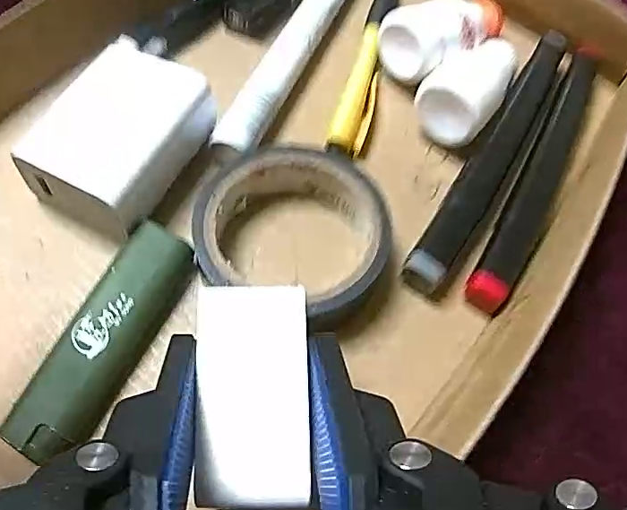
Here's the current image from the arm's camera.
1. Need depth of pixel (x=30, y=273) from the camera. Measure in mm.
164 mm
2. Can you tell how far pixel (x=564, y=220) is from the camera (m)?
0.171 m
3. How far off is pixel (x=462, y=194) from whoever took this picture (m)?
0.175 m
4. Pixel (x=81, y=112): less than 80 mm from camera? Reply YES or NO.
NO
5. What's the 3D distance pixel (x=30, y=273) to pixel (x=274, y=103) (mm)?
104 mm
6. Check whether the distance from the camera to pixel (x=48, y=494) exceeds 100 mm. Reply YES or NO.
NO
